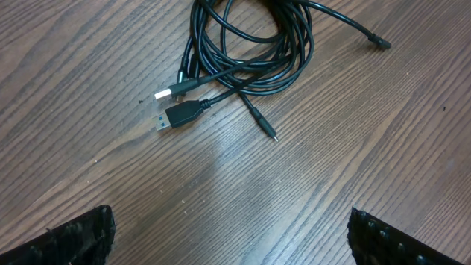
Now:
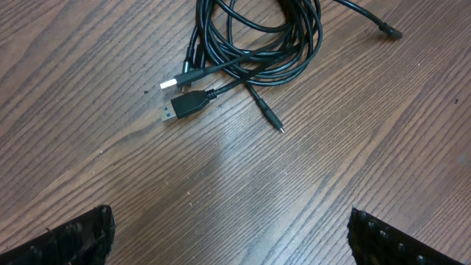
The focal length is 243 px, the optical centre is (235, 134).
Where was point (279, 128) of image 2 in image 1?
[273, 136]
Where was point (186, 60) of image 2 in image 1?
[181, 70]
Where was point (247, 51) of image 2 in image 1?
[240, 61]
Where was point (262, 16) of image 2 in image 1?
[255, 26]
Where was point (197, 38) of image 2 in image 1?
[192, 48]
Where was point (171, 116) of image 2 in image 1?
[166, 125]
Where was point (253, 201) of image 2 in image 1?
[247, 209]
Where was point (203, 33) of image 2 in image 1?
[197, 43]
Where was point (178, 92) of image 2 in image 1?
[173, 102]
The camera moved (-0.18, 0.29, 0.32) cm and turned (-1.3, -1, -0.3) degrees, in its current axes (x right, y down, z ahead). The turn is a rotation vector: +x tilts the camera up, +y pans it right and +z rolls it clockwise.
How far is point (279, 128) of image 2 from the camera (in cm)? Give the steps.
Same point in image 1: (273, 136)
Lens distortion: small
Corrected for the turn = (273, 136) rotated by (1.3, 1, 0.3) degrees = (277, 131)
Parallax in y = 131 - 128 = 3 px, too small to triangulate
Depth by eye ≈ 23.9 cm
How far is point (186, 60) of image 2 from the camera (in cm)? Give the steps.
Same point in image 1: (181, 70)
Lens distortion: small
Corrected for the turn = (181, 70) rotated by (1.3, 1, 0.3) degrees = (185, 64)
Parallax in y = 64 - 60 = 4 px, too small to triangulate
Depth by eye ≈ 22.5 cm
